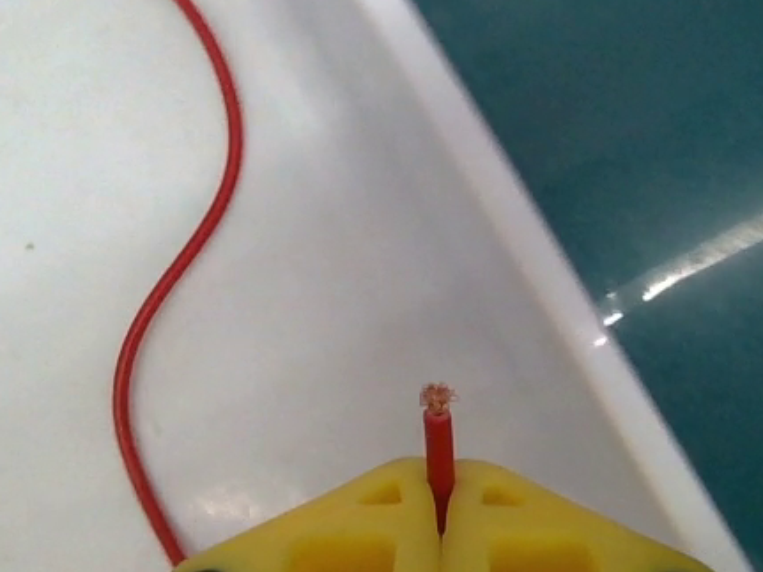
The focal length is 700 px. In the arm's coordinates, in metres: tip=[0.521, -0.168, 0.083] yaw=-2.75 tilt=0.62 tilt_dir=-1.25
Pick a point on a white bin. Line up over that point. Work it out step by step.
White bin: at (377, 257)
Going straight down, the gripper lands at: (427, 448)
Error right in the image ≈ -0.011 m
Error up in the image ≈ 0.040 m
Image right, in the arm's axes = (cos(yaw), sin(yaw)) = (cos(-2.75), sin(-2.75)) = (-0.924, -0.382)
Image up, in the arm's axes = (-sin(yaw), cos(yaw)) = (0.382, -0.924)
Move = error right × image right + error up × image up = -0.011 × (-0.924, -0.382) + 0.040 × (0.382, -0.924) = (0.025, -0.033) m
Target = tip + move = (0.521, -0.168) + (0.025, -0.033) = (0.546, -0.201) m
Distance to move = √(0.025² + (-0.033)²) = 0.041 m
Lined up to begin with (within 0.02 m)? 0.041 ≥ 0.02, so no
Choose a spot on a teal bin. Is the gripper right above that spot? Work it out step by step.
Teal bin: at (732, 80)
Going straight down, the gripper lands at: (427, 448)
Error right in the image ≈ 0.071 m
Error up in the image ≈ 0.084 m
Image right, in the arm's axes = (cos(yaw), sin(yaw)) = (cos(-2.75), sin(-2.75)) = (-0.924, -0.382)
Image up, in the arm's axes = (-sin(yaw), cos(yaw)) = (0.382, -0.924)
Move = error right × image right + error up × image up = 0.071 × (-0.924, -0.382) + 0.084 × (0.382, -0.924) = (-0.034, -0.105) m
Target = tip + move = (0.521, -0.168) + (-0.034, -0.105) = (0.487, -0.273) m
Distance to move = √((-0.034)² + (-0.105)²) = 0.110 m
Lined up (within 0.02 m)? 0.110 ≥ 0.02, so no
